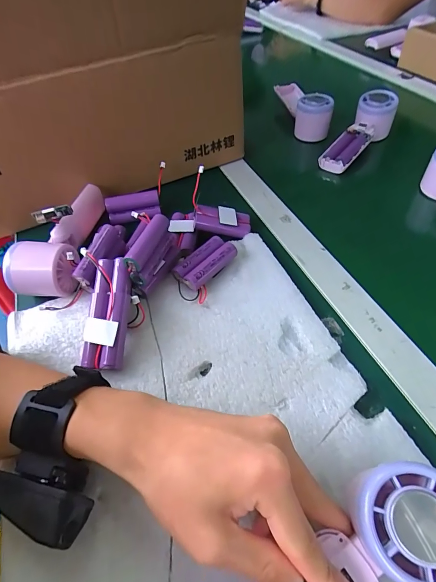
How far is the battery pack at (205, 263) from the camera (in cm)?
34.9
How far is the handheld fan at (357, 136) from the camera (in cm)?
51.9
